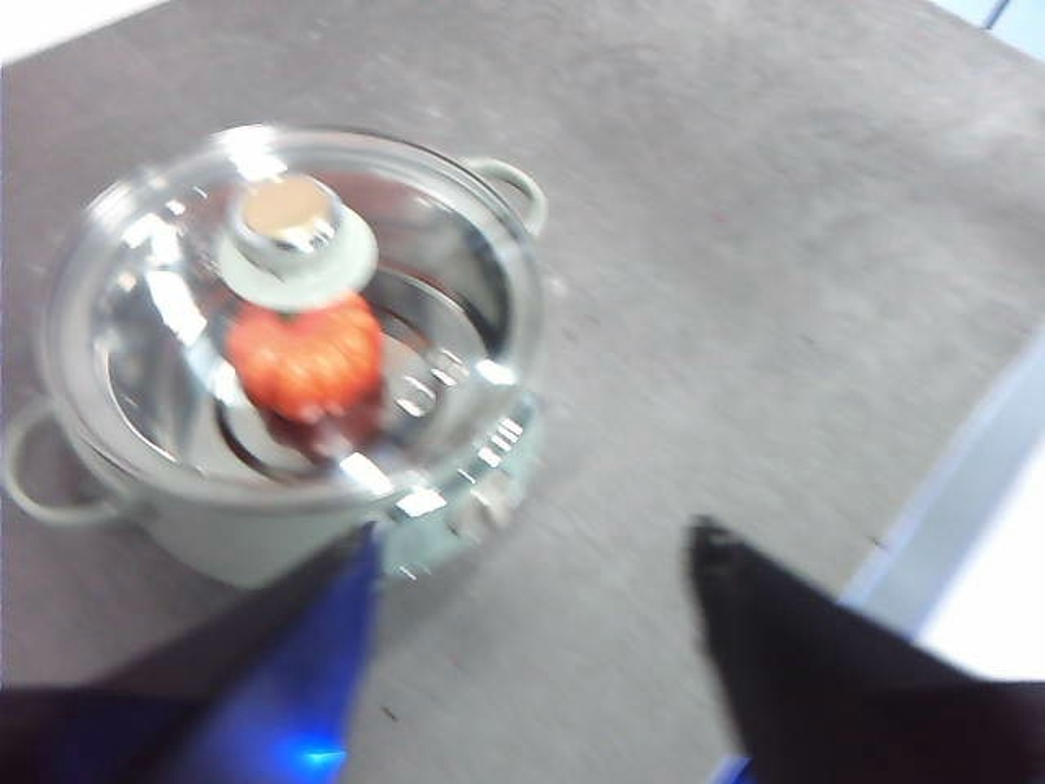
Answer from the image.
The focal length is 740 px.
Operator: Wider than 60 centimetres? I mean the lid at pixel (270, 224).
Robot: Nope
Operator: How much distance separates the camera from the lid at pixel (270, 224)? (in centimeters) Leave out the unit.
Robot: 32.6
